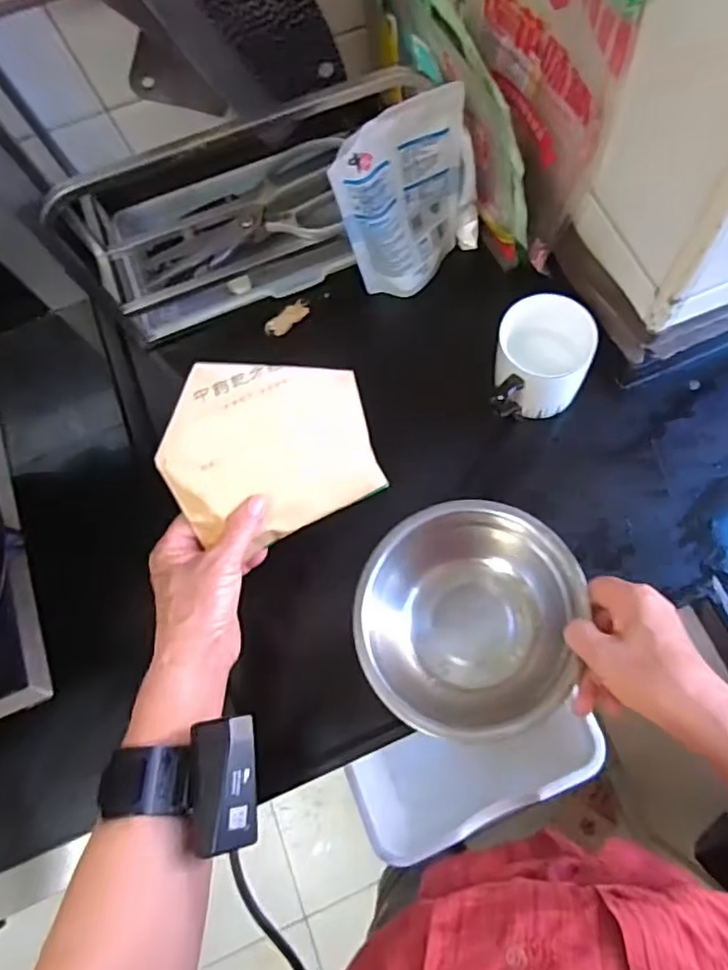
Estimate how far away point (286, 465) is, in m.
0.463
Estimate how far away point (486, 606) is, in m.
0.451
